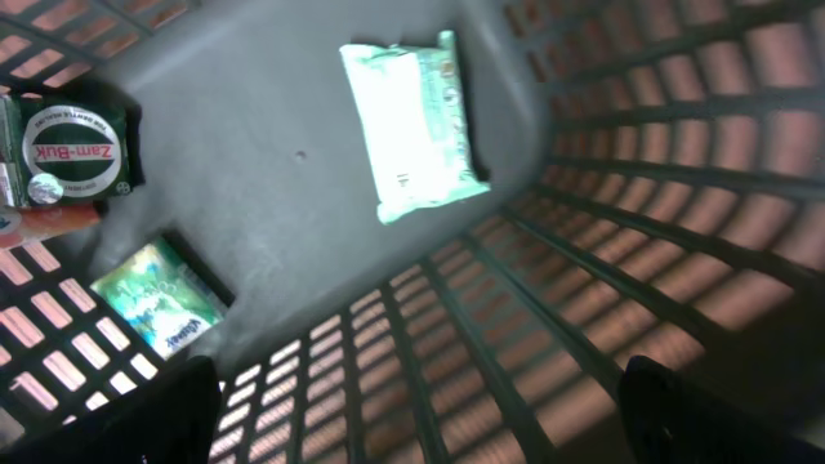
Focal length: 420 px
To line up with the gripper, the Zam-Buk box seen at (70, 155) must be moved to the right in this image.
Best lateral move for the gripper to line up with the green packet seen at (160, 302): left.
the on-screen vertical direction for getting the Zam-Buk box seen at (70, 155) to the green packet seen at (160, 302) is down
